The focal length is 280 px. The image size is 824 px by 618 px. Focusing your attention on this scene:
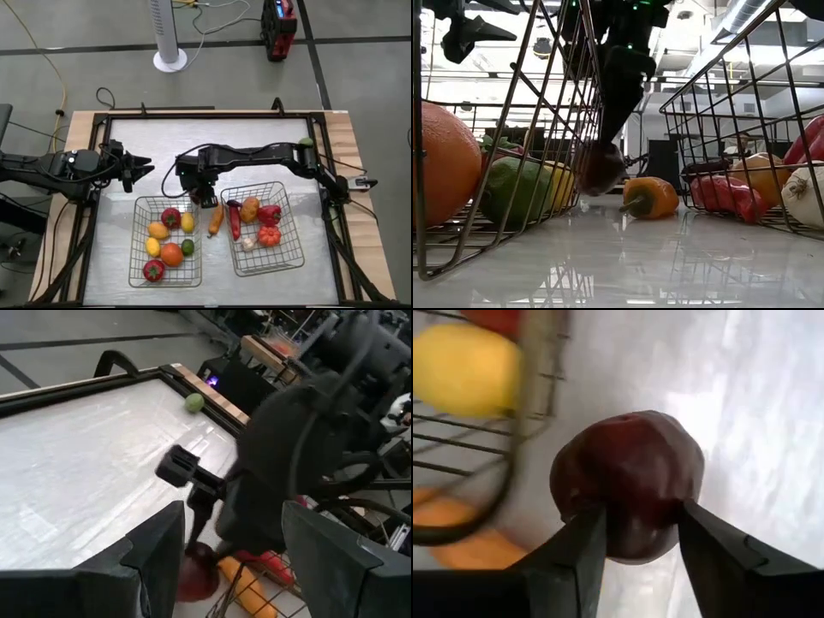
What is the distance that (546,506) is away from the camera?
0.191 m

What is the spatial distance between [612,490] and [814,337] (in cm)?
17.5

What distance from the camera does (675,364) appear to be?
0.181 m

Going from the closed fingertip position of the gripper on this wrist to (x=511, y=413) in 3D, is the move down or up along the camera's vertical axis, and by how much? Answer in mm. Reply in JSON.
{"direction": "up", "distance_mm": 47}

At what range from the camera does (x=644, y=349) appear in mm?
180

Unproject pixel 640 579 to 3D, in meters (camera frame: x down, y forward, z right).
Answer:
(0.082, 0.195, 0.015)

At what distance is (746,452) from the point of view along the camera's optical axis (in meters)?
0.185

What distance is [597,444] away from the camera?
0.100 meters

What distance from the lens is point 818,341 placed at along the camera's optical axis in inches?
6.98

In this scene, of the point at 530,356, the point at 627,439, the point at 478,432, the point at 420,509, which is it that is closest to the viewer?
the point at 627,439

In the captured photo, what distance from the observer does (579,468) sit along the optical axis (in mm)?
103

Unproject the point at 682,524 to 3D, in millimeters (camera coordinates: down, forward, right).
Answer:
(21, 96, 22)

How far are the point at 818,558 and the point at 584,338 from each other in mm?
217

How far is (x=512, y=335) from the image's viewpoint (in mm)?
135

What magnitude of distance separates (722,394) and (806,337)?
63 millimetres

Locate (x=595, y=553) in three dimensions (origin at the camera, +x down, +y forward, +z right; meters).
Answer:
(0.026, 0.080, -0.007)

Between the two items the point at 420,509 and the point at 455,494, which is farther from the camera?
the point at 455,494

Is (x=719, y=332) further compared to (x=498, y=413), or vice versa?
(x=719, y=332)

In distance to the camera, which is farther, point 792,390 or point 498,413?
point 792,390

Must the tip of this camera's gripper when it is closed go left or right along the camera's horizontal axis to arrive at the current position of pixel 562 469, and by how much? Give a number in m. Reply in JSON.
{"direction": "left", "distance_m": 0.031}

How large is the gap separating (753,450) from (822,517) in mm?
67

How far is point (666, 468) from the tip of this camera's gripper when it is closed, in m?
0.022

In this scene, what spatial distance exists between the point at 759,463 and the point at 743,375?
0.193 feet

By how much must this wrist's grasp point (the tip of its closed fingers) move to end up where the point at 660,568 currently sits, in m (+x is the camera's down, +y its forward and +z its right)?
(0.054, 0.084, 0.021)

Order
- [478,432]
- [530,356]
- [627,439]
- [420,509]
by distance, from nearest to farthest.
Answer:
[627,439] → [530,356] → [420,509] → [478,432]

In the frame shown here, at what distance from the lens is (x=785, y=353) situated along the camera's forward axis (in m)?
0.179

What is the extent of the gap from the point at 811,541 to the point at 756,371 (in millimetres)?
122
